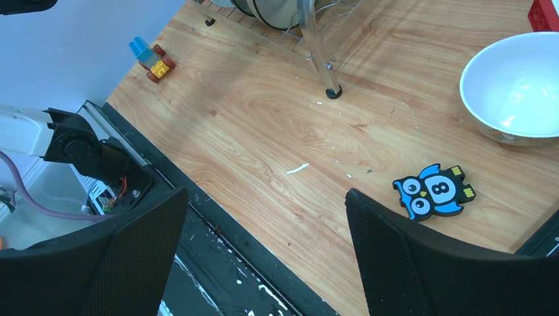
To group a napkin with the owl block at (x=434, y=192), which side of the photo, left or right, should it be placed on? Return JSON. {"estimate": "right"}
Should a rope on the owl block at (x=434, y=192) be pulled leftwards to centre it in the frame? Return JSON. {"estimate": "yes"}
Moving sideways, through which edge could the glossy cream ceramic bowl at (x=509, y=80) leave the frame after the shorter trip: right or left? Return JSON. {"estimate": "right"}
